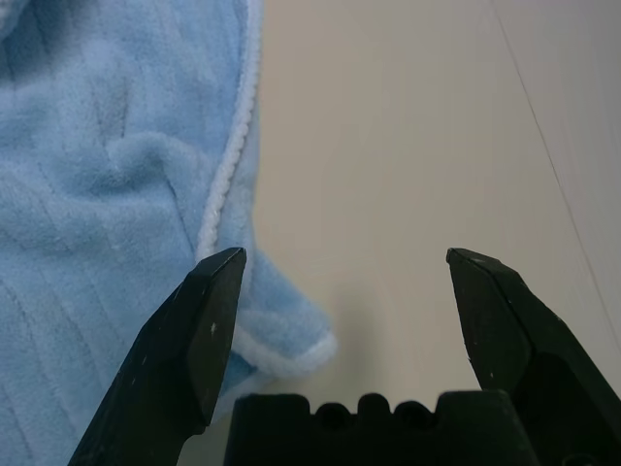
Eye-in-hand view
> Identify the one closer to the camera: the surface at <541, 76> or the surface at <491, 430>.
surface at <491, 430>
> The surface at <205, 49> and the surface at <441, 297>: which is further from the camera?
surface at <441, 297>
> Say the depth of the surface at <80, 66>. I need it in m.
0.153
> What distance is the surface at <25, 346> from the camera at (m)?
0.127
